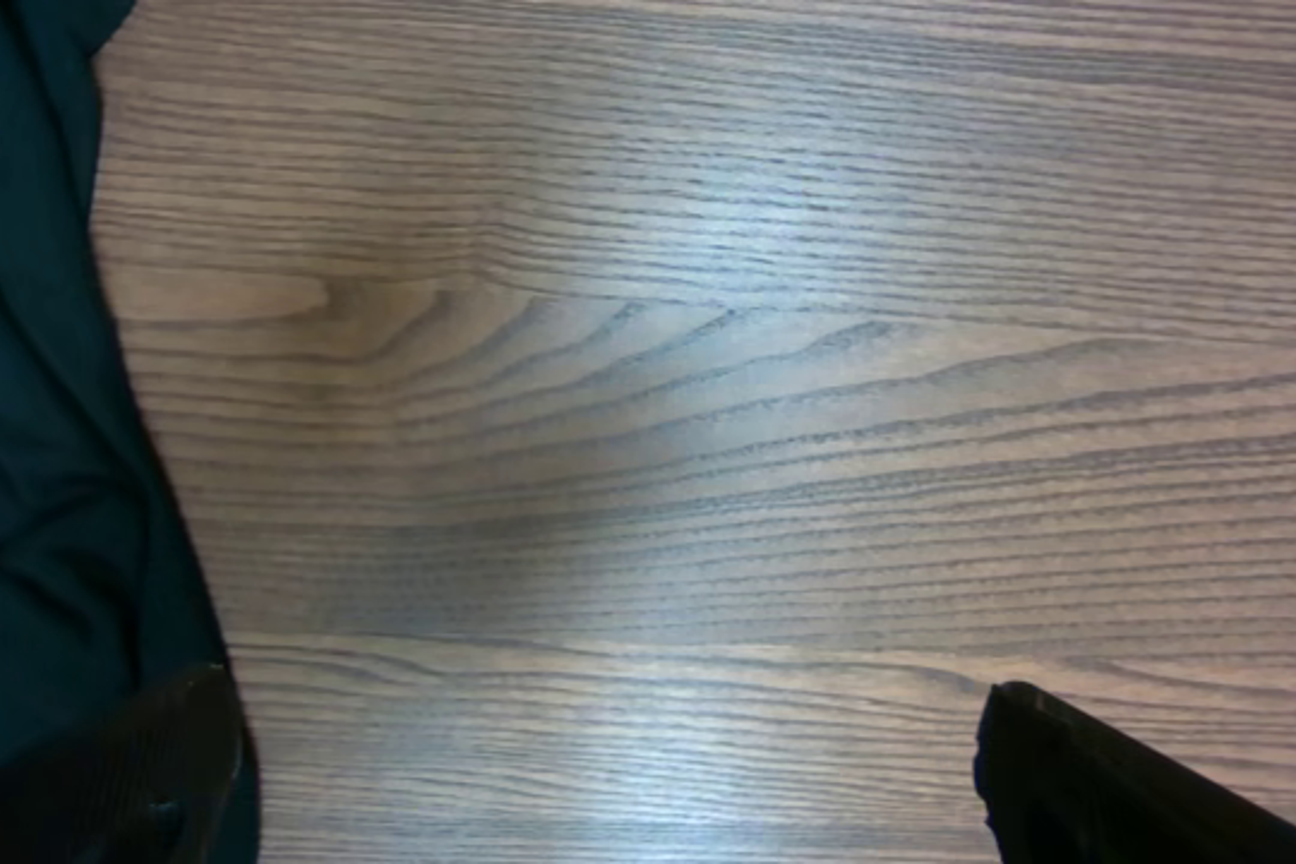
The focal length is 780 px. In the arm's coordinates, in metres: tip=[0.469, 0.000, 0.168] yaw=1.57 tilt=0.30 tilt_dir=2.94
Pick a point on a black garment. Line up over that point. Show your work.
Black garment: pixel (25, 601)
Spot straight below the gripper: (578, 453)
Offset right in the picture ≈ -0.182 m
Offset up in the picture ≈ -0.048 m
Picture right, in the arm's axes = (cos(yaw), sin(yaw)) = (cos(1.57), sin(1.57)) = (0.001, 1.000)
Picture up, in the arm's axes = (-sin(yaw), cos(yaw)) = (-1.000, 0.001)
Move = offset right × picture right + offset up × picture up = -0.182 × (0.001, 1.000) + (-0.048) × (-1.000, 0.001) = (0.048, -0.182) m
Goal = tip + move = (0.469, 0.000) + (0.048, -0.182) = (0.517, -0.182) m
Length of the move = √(0.048² + (-0.182)²) = 0.188 m
Already lined up (within 0.02 m)? 0.188 ≥ 0.02, so no
